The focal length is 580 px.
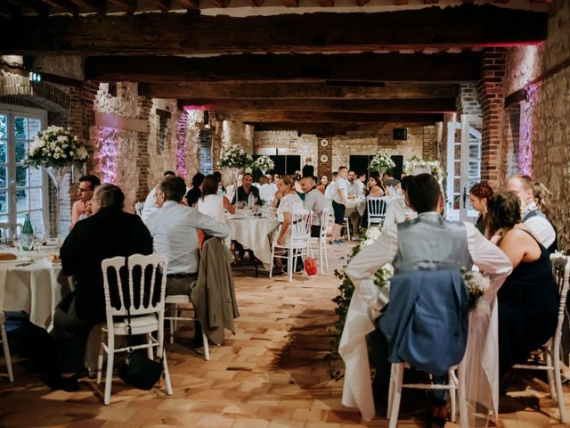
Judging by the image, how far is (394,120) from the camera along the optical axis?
1548 cm

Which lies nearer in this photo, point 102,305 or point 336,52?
point 102,305

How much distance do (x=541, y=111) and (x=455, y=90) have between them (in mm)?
4577

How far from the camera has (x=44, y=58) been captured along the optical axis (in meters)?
7.45

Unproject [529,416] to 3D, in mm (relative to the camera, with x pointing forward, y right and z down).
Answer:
(3406, 1443, 1196)

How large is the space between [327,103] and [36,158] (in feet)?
26.7

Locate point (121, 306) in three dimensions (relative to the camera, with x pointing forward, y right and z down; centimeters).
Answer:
(363, -103, 58)

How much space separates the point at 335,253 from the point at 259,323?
4.44 m

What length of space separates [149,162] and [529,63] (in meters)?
7.39

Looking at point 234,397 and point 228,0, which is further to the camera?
point 228,0

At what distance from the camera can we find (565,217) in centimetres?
513

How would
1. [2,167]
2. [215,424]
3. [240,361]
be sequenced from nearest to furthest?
[215,424] < [240,361] < [2,167]

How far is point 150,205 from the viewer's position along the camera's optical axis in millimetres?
7906

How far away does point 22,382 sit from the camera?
3941 mm

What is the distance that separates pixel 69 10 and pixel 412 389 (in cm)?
526

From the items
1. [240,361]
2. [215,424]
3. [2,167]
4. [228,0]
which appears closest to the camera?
[215,424]

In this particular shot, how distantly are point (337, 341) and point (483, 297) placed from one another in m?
1.20

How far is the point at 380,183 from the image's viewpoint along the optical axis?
11.9 metres

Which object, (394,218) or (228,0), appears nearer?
(228,0)

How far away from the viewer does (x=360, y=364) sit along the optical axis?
3.19 metres

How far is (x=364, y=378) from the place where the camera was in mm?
3189

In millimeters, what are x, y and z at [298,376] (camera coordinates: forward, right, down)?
(4078, 98, 1148)

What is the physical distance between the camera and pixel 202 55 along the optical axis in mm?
8859
